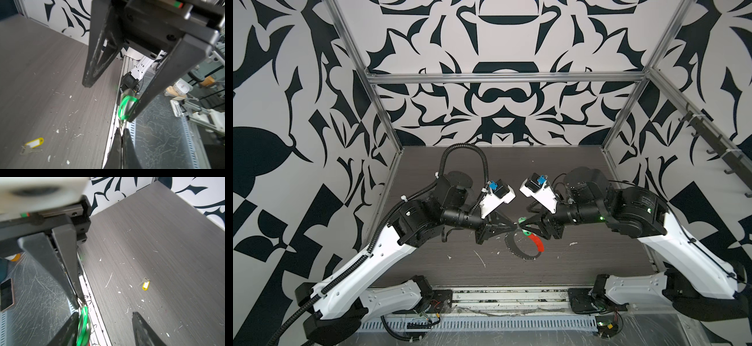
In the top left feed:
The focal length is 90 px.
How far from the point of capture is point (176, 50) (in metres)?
0.063

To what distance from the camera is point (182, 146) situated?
486 millimetres

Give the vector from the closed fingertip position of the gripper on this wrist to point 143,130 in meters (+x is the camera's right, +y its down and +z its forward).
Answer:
(0.152, 0.169, 0.379)

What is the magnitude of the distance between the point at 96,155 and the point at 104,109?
0.173 meters

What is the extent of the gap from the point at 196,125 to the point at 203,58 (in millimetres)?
781

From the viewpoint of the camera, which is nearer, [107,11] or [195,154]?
[107,11]

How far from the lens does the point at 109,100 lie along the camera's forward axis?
0.509 meters

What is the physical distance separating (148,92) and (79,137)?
0.397m

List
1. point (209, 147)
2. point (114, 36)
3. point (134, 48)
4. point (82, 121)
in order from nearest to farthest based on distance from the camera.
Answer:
point (114, 36), point (134, 48), point (82, 121), point (209, 147)

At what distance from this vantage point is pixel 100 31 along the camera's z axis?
0.273 feet

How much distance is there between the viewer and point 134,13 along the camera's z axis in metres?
0.076

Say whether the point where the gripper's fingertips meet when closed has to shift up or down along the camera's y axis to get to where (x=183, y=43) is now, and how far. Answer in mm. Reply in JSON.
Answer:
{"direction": "up", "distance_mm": 74}

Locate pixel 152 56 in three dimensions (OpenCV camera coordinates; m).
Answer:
(0.054, -0.035, 0.119)

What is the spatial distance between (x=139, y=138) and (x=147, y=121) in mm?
104

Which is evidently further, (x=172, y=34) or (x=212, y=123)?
(x=212, y=123)

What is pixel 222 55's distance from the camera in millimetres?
373

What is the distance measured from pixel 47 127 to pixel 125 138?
405 millimetres

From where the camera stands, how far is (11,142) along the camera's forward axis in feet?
1.109

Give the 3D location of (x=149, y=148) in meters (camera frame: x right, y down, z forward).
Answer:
(0.178, 0.281, 0.437)

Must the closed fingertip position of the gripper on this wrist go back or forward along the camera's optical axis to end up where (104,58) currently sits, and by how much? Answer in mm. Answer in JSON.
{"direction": "forward", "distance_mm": 23}

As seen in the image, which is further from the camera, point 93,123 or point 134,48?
point 93,123

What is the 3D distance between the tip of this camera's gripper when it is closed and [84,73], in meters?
0.068

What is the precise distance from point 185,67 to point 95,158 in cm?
42.4

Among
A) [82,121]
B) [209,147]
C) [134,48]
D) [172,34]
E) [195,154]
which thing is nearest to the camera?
[172,34]

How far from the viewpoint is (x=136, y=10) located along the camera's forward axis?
7.2 cm

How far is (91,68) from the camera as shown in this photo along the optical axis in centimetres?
9.7

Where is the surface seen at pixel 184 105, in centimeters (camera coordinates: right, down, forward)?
(52.4, 14.0, 64.1)
